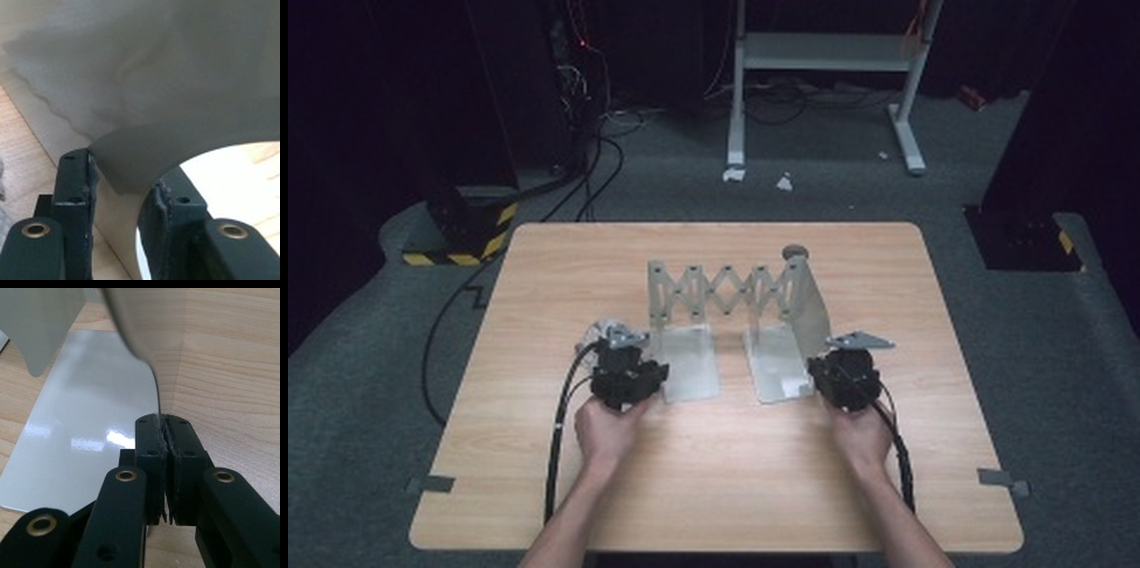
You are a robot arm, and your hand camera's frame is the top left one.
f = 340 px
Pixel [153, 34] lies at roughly 64 millimeters from the camera.
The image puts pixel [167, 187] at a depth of 83 millimeters.
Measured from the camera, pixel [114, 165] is 91 millimeters away.
